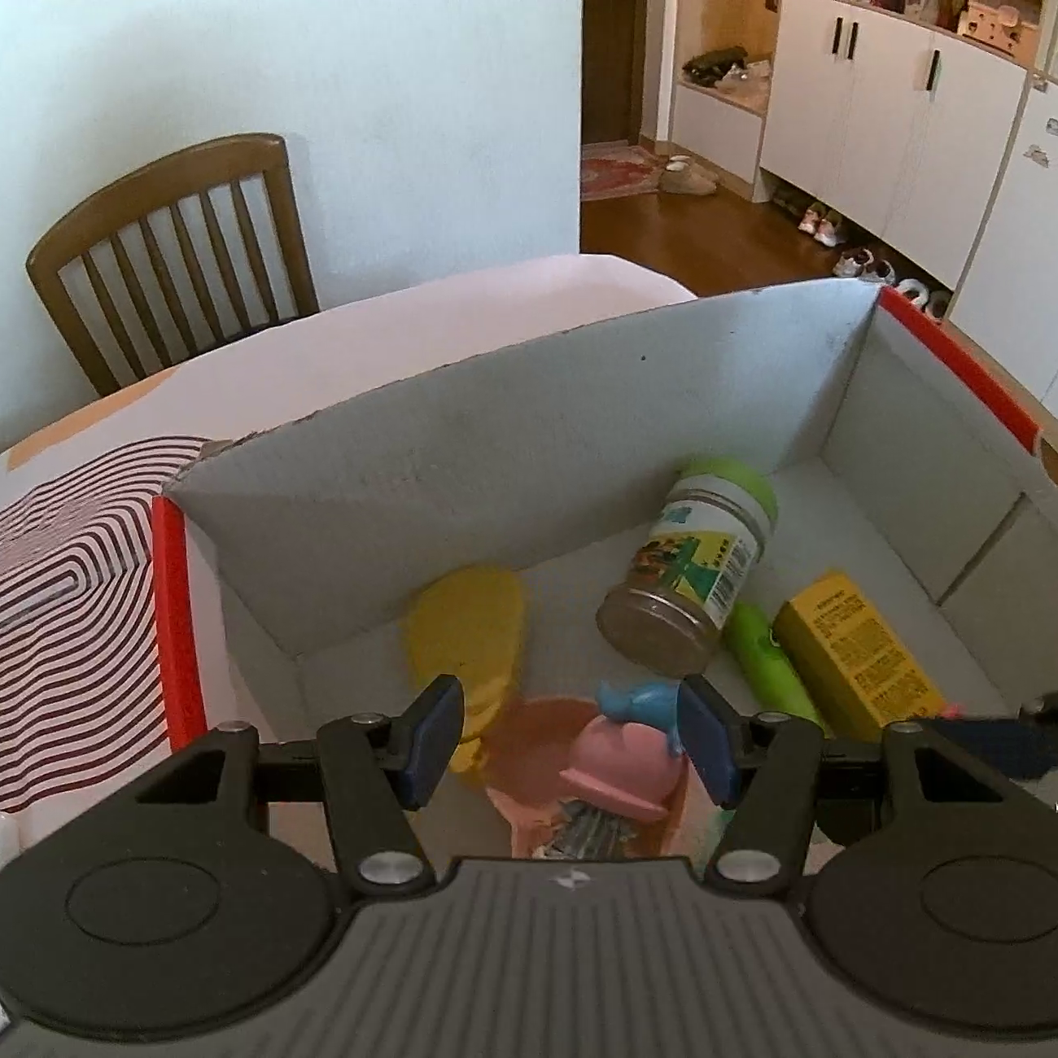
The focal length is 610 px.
(1) If the centre marker had to be moved to sit on the box @ column 863, row 681, should the marker go left or right?
Solution: right
(2) To set a cup down right next to the box @ column 863, row 681, which side of the image should it go on, left or right?
Solution: right
